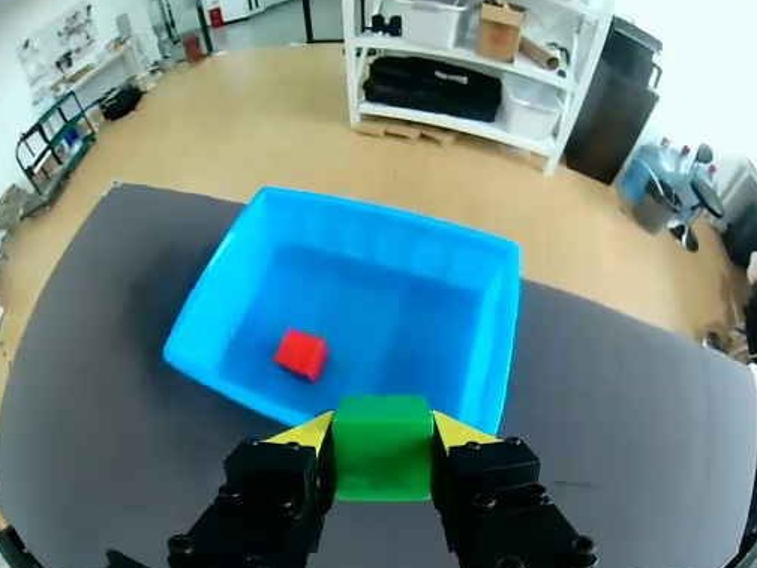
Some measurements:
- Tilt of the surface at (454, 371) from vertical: 88°
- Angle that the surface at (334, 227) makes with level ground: 85°
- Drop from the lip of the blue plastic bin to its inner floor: 0.07 metres
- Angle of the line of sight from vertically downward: 31°
